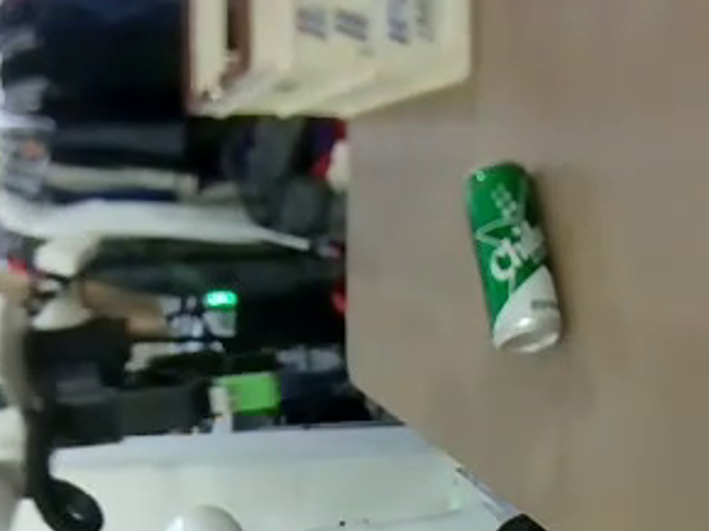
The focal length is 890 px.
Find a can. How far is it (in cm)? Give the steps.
Position in the image: (512, 255)
Opposite edges: (494, 166), (532, 353)
Span in pixels = √((532 − 494)² + (353 − 166)²) = 191 px
Real span ≈ 14.1 cm
Depth = focal length × real span ÷ span in pixels = 890 × 14.1 ÷ 191 = 65.7 cm
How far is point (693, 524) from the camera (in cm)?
47.7
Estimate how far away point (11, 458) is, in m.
0.606
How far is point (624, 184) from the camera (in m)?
0.538
